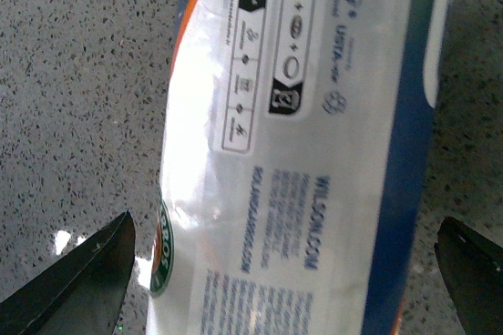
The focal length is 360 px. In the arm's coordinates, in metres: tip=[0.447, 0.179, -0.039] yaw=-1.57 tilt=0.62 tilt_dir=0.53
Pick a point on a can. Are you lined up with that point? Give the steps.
Can: pixel (302, 96)
Spot straight below the gripper: (277, 225)
Gap right in the image ≈ 0.012 m
Gap up in the image ≈ 0.032 m
Image right, in the arm's axes = (cos(yaw), sin(yaw)) = (cos(-1.57), sin(-1.57)) = (0.001, -1.000)
Image up, in the arm's axes = (-sin(yaw), cos(yaw)) = (1.000, 0.001)
Move = gap right * image right + gap up * image up = 0.012 * (0.001, -1.000) + 0.032 * (1.000, 0.001) = (0.032, -0.012) m
Goal = tip + move = (0.447, 0.179) + (0.032, -0.012) = (0.479, 0.167) m
Length of the move = sqrt(0.032^2 + (-0.012)^2) = 0.034 m
Lined up (within 0.02 m)? 0.034 >= 0.02, so no
